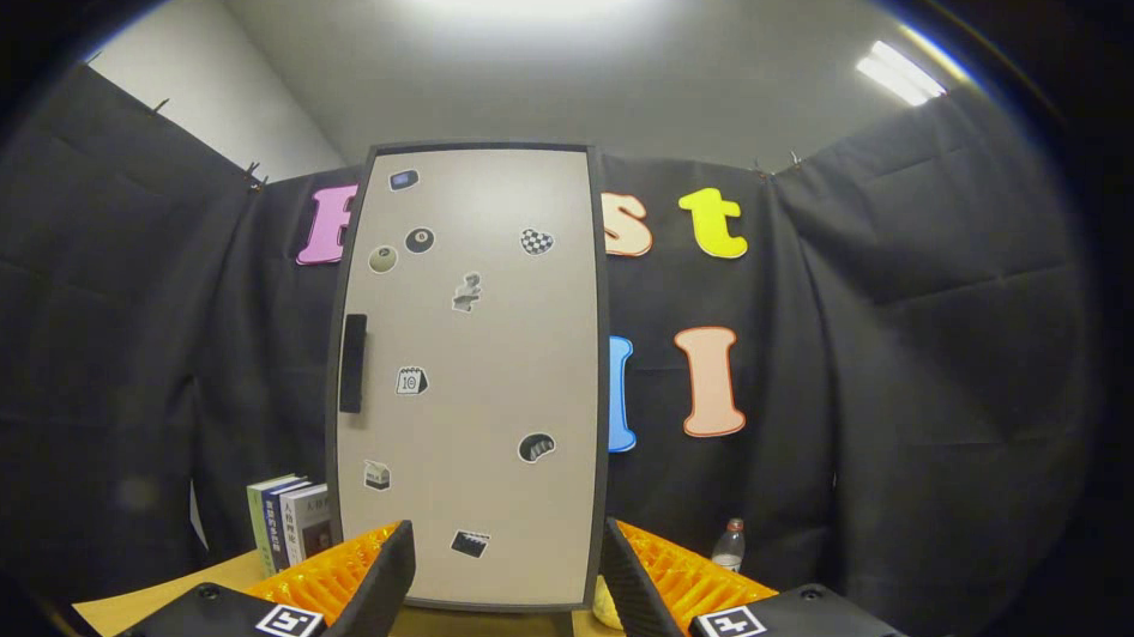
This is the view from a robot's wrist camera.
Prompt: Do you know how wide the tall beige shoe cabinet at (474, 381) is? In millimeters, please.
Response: 368mm

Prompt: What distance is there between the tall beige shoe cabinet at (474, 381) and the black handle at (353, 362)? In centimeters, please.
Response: 16.6cm

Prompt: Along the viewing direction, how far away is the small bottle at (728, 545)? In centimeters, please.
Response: 59.4cm

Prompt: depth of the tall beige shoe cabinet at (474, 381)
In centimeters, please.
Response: 50.3cm

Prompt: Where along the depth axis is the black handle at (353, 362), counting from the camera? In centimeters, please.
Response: 49.0cm

